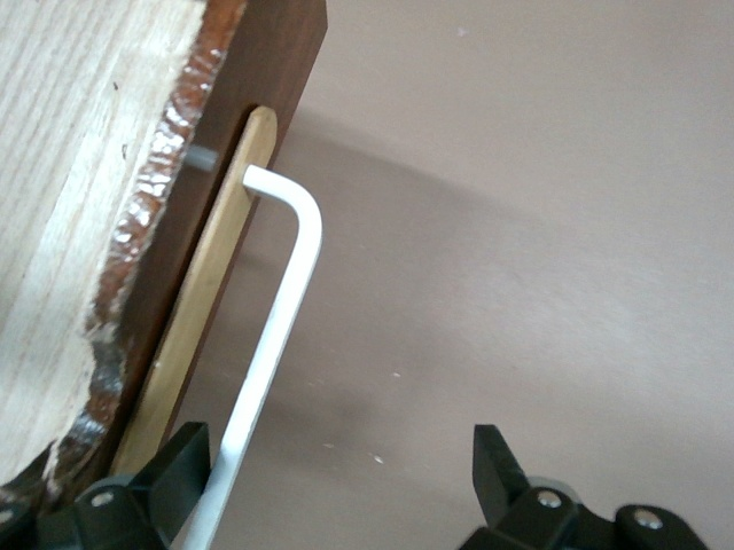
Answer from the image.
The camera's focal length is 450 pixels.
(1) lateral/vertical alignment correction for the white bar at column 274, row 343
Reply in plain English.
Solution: That's 0.8in to the left and 1.7in up.
